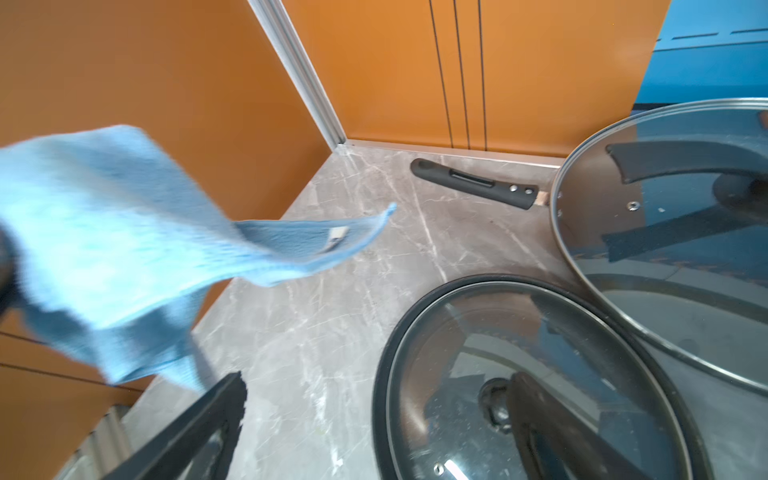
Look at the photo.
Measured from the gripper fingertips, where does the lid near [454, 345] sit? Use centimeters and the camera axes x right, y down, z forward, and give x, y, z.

(10.0, 8.1, 24.7)

